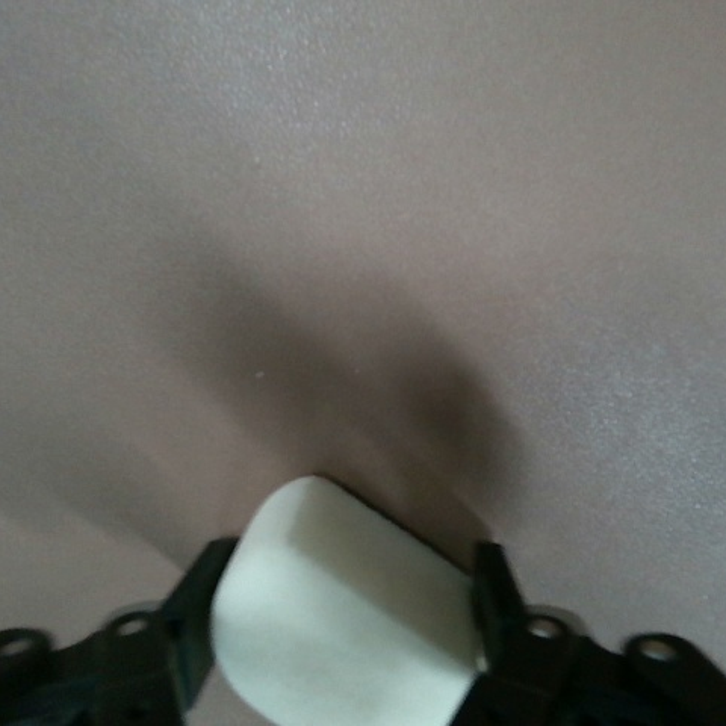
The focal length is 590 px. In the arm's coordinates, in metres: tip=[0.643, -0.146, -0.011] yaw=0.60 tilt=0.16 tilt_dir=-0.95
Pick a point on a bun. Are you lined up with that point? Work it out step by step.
Bun: at (348, 613)
Going straight down, the gripper lands at: (353, 591)
Error right in the image: about 0.003 m
Error up in the image: about 0.028 m (measured parallel to the ground, though from here the point appears below the landing spot)
Image right, in the arm's axes = (cos(yaw), sin(yaw)) = (cos(0.60), sin(0.60)) = (0.825, 0.565)
Image up, in the arm's axes = (-sin(yaw), cos(yaw)) = (-0.565, 0.825)
Move = error right * image right + error up * image up = 0.003 * (0.825, 0.565) + 0.028 * (-0.565, 0.825) = (-0.013, 0.025) m
Goal = tip + move = (0.643, -0.146) + (-0.013, 0.025) = (0.630, -0.121) m
Distance to move = sqrt((-0.013)^2 + 0.025^2) = 0.028 m
Lined up (within 0.02 m)? 0.028 >= 0.02, so no
